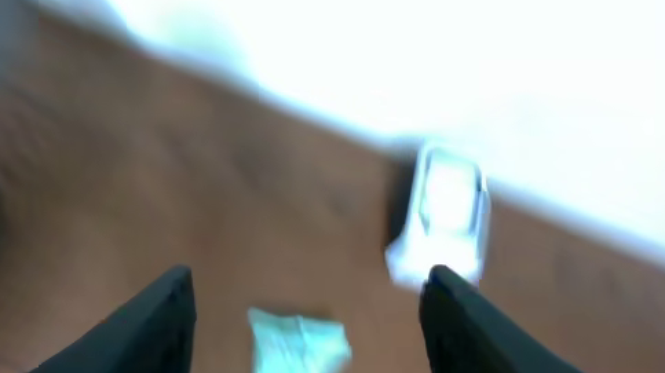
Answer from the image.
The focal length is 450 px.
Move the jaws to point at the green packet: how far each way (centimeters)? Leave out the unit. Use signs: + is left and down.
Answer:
(0.5, 28.9)
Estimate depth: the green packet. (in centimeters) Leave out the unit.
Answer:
41.5
